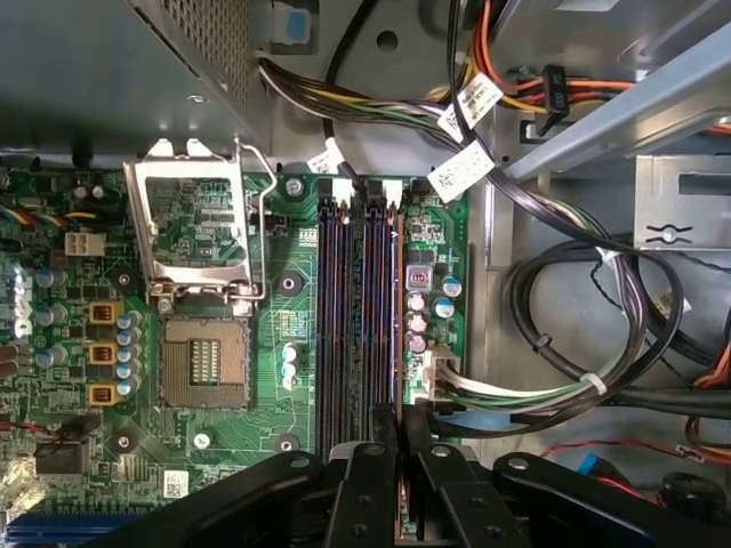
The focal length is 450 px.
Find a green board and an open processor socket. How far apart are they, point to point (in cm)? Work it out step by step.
Green board: pixel (217, 332), depth: about 20.4 cm
Open processor socket: pixel (203, 363), depth: about 20.5 cm
Offset across the image: about 1.6 cm
Depth offset = 20.5 - 20.4 = 0.1 cm
Total distance = sqrt(offset across the image^2 + depth offset^2) = sqrt(1.6^2 + 0.1^2) = 1.6 cm
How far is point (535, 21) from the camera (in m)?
0.16
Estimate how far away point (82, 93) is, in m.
0.13
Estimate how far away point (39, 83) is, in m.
0.12
